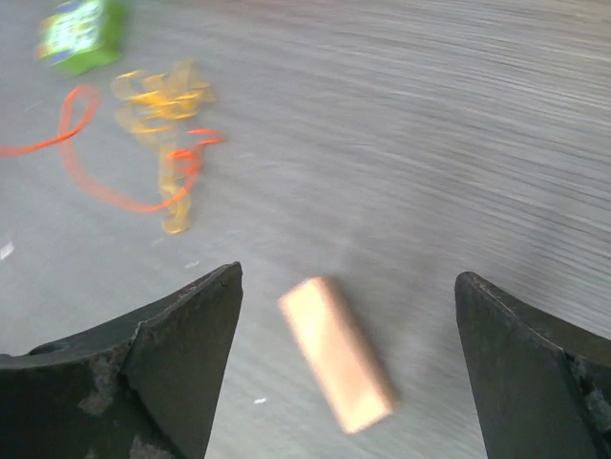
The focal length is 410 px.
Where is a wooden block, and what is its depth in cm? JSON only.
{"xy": [336, 351], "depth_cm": 20.3}
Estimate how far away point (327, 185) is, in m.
0.236
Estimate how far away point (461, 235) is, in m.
0.204
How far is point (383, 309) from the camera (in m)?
0.212
